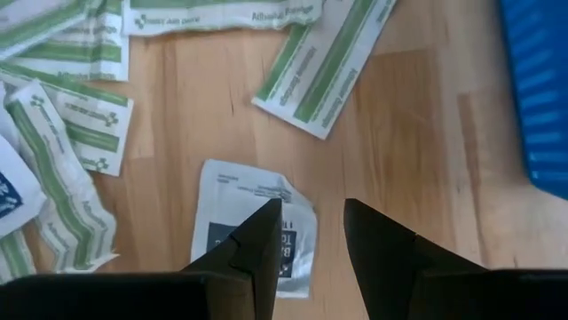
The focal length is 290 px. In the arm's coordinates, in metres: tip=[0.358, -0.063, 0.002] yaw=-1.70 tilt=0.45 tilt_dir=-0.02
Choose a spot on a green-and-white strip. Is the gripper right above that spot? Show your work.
Green-and-white strip: at (303, 94)
Spot straight below the gripper: (315, 206)
Offset right in the image ≈ -0.005 m
Offset up in the image ≈ 0.048 m
Image right, in the arm's axes = (cos(yaw), sin(yaw)) = (cos(-1.70), sin(-1.70)) = (-0.129, -0.992)
Image up, in the arm's axes = (-sin(yaw), cos(yaw)) = (0.992, -0.129)
Move = offset right * image right + offset up * image up = -0.005 * (-0.129, -0.992) + 0.048 * (0.992, -0.129) = (0.048, -0.001) m
New position = tip + move = (0.358, -0.063) + (0.048, -0.001) = (0.406, -0.064) m
Length of the move = sqrt(0.048^2 + (-0.001)^2) = 0.048 m
Lined up (within 0.02 m)? 0.048 >= 0.02, so no
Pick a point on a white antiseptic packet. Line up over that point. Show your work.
White antiseptic packet: at (154, 17)
Spot straight below the gripper: (315, 206)
Offset right in the image ≈ -0.070 m
Offset up in the image ≈ 0.083 m
Image right, in the arm's axes = (cos(yaw), sin(yaw)) = (cos(-1.70), sin(-1.70)) = (-0.129, -0.992)
Image up, in the arm's axes = (-sin(yaw), cos(yaw)) = (0.992, -0.129)
Move = offset right * image right + offset up * image up = -0.070 * (-0.129, -0.992) + 0.083 * (0.992, -0.129) = (0.091, 0.059) m
New position = tip + move = (0.358, -0.063) + (0.091, 0.059) = (0.449, -0.004) m
Length of the move = sqrt(0.091^2 + 0.059^2) = 0.108 m
Lined up before moving (within 0.02 m)? 0.108 >= 0.02, so no
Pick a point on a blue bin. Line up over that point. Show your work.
Blue bin: at (535, 18)
Spot straight below the gripper: (315, 206)
Offset right in the image ≈ 0.077 m
Offset up in the image ≈ 0.066 m
Image right, in the arm's axes = (cos(yaw), sin(yaw)) = (cos(-1.70), sin(-1.70)) = (-0.129, -0.992)
Image up, in the arm's axes = (-sin(yaw), cos(yaw)) = (0.992, -0.129)
Move = offset right * image right + offset up * image up = 0.077 * (-0.129, -0.992) + 0.066 * (0.992, -0.129) = (0.056, -0.085) m
New position = tip + move = (0.358, -0.063) + (0.056, -0.085) = (0.414, -0.148) m
Length of the move = sqrt(0.056^2 + (-0.085)^2) = 0.102 m
Lined up before moving (within 0.02 m)? 0.102 >= 0.02, so no
